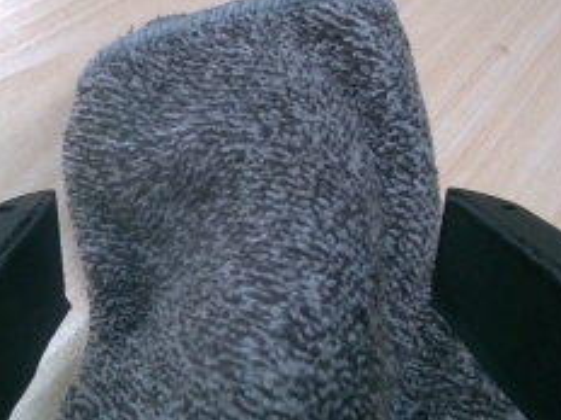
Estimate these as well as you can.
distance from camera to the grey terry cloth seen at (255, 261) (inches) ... 4
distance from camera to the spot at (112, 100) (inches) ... 4
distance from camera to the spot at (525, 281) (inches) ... 3
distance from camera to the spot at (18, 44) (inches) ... 6
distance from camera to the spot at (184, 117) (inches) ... 4
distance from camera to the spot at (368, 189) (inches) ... 4
